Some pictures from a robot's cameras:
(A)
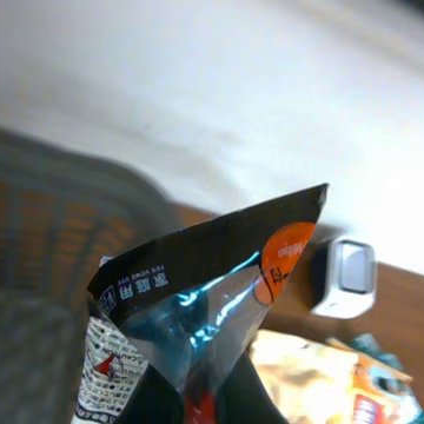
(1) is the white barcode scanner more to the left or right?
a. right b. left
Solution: a. right
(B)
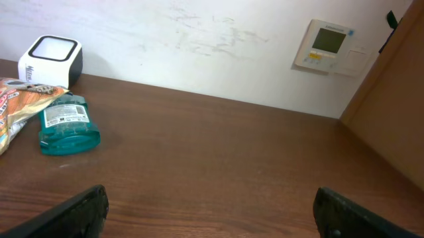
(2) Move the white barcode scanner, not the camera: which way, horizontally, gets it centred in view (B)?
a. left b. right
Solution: b. right
